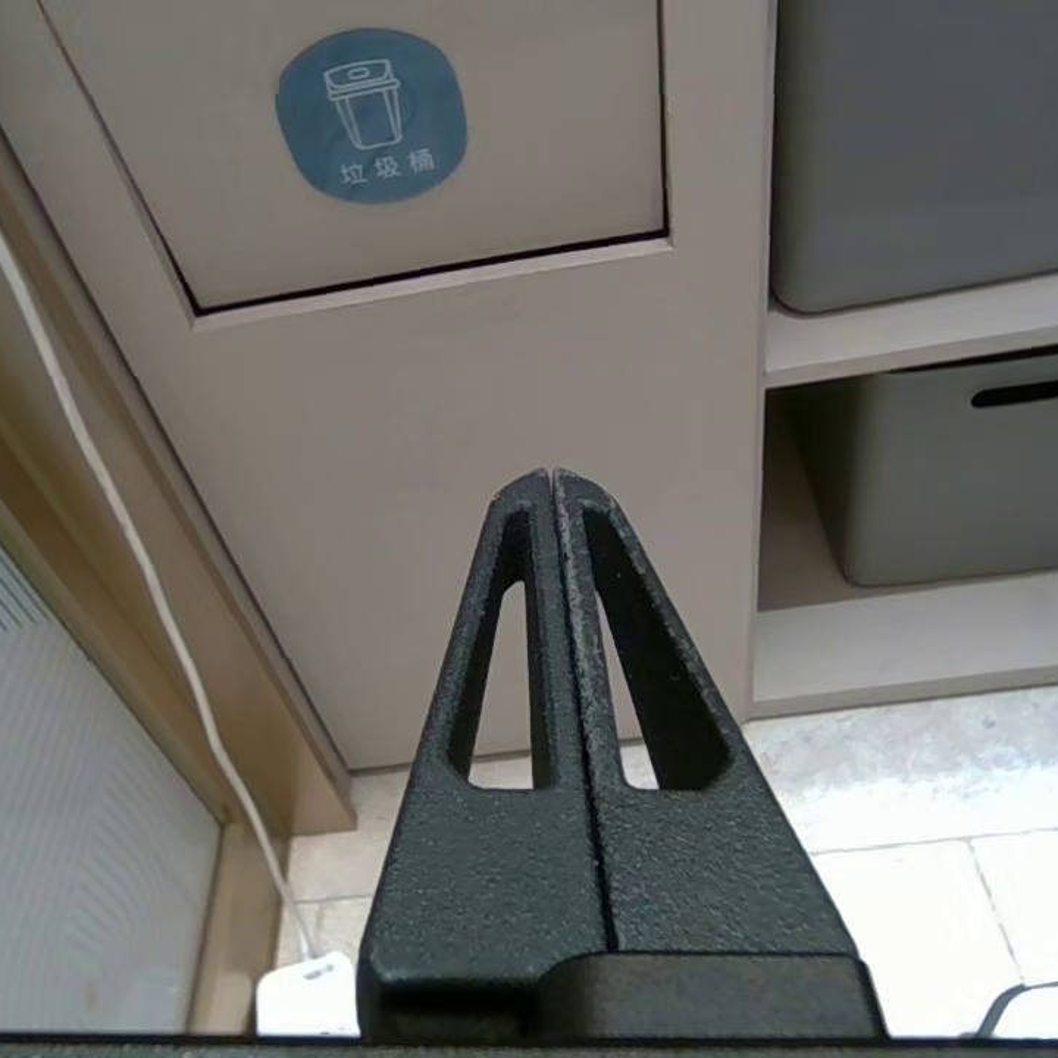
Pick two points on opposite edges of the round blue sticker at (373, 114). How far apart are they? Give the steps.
Actual size ≈ 10.3 cm
Endpoints: (284, 137), (459, 94)
Size in the image = √((459 − 284)² + (137 − 94)²) = 180 px
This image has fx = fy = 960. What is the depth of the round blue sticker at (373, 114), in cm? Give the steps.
Depth = focal length × actual size / size in the image = 960 × 10.3 / 180 = 54.9 cm
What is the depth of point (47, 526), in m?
0.662
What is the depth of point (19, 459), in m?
0.631
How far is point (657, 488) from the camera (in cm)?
73.2
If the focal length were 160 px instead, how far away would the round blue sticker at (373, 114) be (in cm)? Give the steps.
Depth = focal length × actual size / size in the image = 160 × 10.3 / 180 = 9.2 cm
